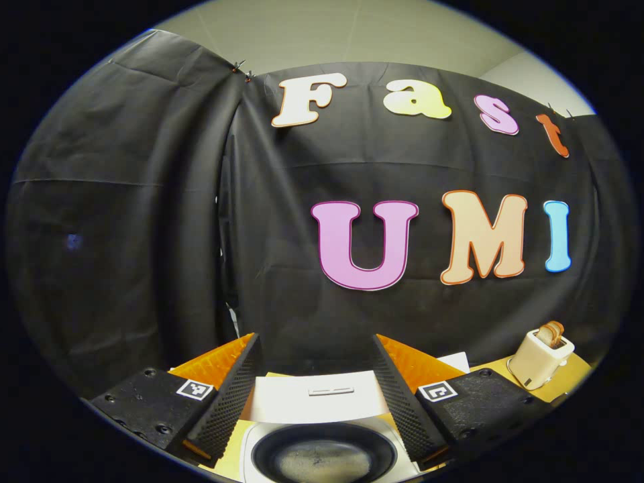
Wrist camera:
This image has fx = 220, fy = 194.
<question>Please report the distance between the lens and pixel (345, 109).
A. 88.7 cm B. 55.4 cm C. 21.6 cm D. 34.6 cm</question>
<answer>B.</answer>
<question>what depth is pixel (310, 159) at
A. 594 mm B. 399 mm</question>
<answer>A.</answer>
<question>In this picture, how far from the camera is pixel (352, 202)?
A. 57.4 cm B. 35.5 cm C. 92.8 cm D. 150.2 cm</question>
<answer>A.</answer>
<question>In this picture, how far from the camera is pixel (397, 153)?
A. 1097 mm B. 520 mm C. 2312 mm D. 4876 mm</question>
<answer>B.</answer>
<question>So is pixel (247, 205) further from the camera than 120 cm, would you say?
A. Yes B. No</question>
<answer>B.</answer>
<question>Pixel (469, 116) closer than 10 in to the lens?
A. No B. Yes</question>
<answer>A.</answer>
